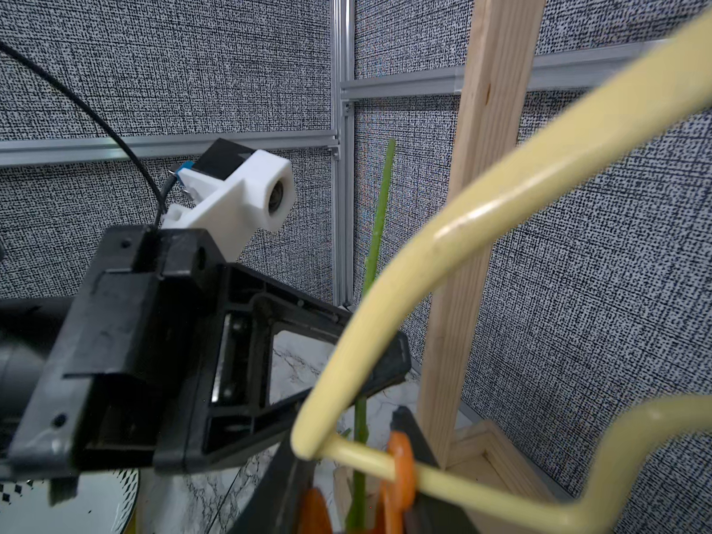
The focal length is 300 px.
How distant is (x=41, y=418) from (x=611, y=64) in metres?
0.424

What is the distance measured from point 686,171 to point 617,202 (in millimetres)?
54

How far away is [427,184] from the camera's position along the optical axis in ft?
1.743

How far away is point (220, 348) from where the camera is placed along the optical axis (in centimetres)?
11.3

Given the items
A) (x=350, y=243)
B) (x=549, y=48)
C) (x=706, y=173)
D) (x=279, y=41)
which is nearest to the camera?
(x=706, y=173)

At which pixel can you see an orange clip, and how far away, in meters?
(398, 457), 0.071 meters

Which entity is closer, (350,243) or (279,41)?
(279,41)

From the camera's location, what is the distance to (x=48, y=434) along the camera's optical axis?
0.075 metres

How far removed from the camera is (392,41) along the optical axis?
51.9 cm

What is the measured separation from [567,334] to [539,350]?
0.049m

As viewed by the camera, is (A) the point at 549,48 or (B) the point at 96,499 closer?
(A) the point at 549,48

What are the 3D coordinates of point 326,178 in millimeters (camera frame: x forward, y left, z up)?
(706, 70, 197)

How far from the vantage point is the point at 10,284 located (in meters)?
0.466

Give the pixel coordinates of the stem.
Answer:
[378, 222]

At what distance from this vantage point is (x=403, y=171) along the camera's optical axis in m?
0.572

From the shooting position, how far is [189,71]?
496mm

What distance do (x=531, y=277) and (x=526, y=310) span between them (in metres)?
0.049

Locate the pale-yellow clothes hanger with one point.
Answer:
(512, 184)

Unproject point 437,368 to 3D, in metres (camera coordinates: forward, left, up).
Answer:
(0.313, -0.084, -0.098)

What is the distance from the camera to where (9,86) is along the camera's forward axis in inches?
15.54
